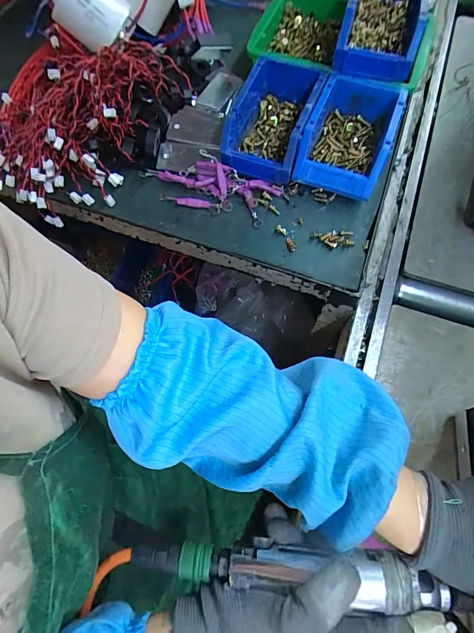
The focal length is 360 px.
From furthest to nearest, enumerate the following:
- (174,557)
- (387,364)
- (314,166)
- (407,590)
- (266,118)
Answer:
(266,118)
(314,166)
(387,364)
(174,557)
(407,590)

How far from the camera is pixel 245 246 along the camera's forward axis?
476 millimetres

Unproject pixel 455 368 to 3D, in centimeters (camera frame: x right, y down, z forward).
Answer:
(25.9, 6.2, 43.0)

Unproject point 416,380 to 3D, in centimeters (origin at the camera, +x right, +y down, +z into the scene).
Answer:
(20.9, 7.4, 42.4)

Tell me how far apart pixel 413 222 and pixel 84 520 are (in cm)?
52.2

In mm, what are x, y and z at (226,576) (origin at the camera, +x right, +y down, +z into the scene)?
(-7, 190, 267)

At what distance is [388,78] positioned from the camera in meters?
0.504

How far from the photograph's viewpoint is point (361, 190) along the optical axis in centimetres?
48.1

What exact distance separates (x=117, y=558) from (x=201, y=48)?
630mm

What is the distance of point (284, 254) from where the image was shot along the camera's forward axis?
469mm

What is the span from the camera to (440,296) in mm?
485

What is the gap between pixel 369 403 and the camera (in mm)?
279

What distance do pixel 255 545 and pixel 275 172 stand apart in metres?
0.422

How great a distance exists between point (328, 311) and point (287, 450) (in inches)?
11.10

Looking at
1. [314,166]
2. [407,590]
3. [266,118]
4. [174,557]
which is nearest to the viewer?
[407,590]

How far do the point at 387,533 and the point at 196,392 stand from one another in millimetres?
167

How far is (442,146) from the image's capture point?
0.587m

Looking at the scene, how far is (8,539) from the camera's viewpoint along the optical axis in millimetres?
195

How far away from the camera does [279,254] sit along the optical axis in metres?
0.467

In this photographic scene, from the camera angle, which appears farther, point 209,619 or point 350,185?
point 350,185

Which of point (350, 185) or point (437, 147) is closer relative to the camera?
point (350, 185)

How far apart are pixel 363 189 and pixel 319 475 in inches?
14.83

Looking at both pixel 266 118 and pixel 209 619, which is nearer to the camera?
pixel 209 619
